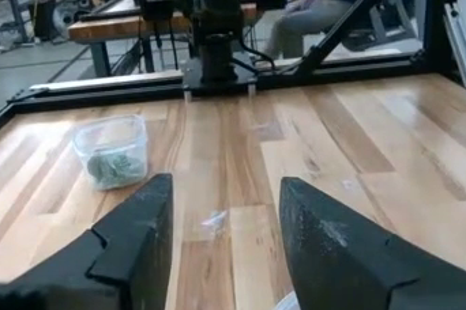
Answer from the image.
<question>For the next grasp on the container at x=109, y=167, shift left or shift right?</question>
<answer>left</answer>
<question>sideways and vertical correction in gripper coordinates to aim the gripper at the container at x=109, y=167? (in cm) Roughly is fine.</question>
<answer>10 cm left, 16 cm down</answer>
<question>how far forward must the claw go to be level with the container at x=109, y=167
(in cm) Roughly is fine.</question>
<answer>35 cm</answer>
